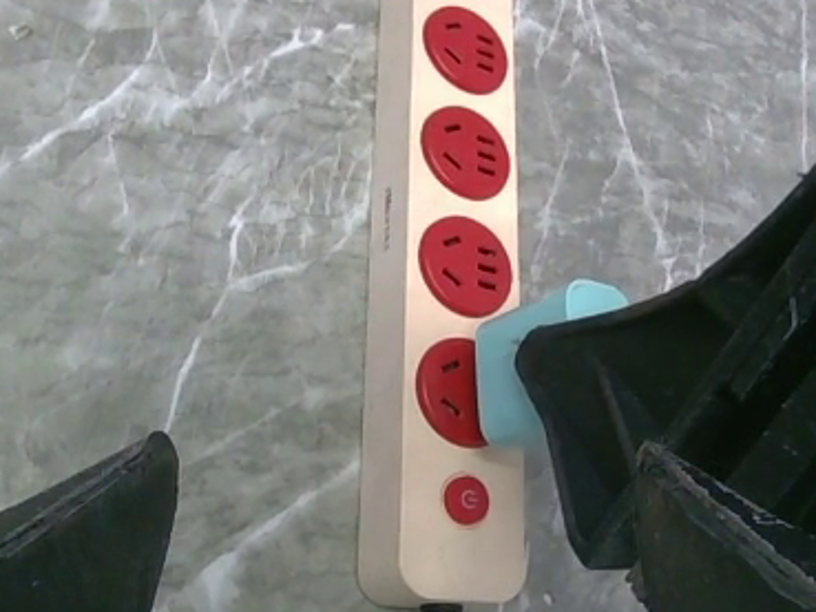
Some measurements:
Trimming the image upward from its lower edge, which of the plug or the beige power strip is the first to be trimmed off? The plug
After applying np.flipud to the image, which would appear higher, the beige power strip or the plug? The plug
